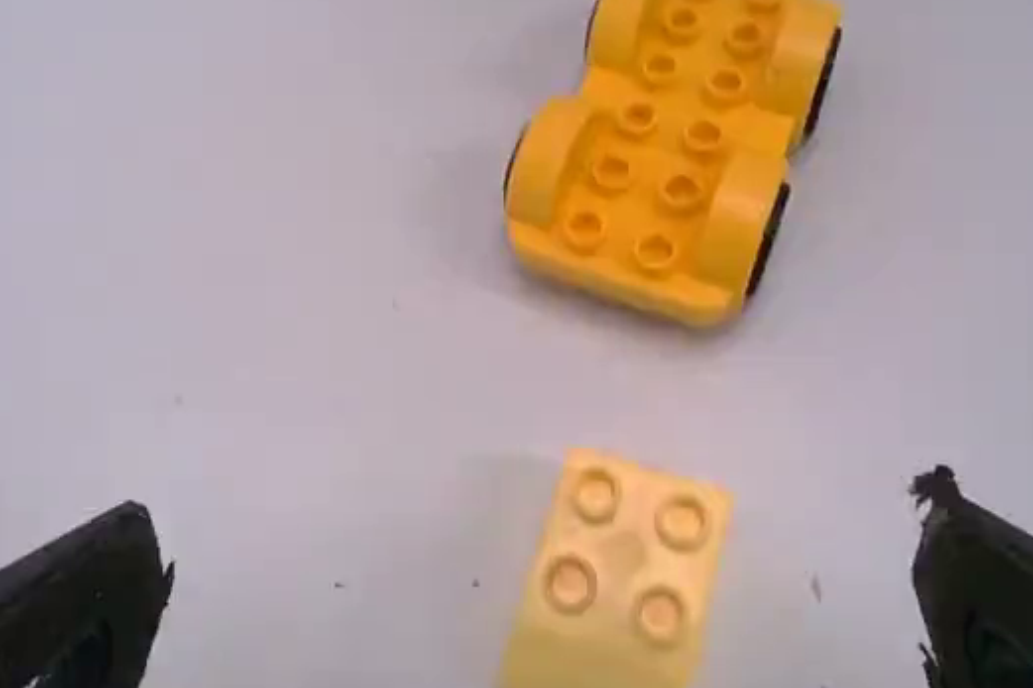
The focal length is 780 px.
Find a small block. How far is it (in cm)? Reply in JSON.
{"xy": [623, 595], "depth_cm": 12.7}
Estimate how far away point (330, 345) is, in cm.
18.6
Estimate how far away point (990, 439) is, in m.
0.160
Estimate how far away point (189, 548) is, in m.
0.167
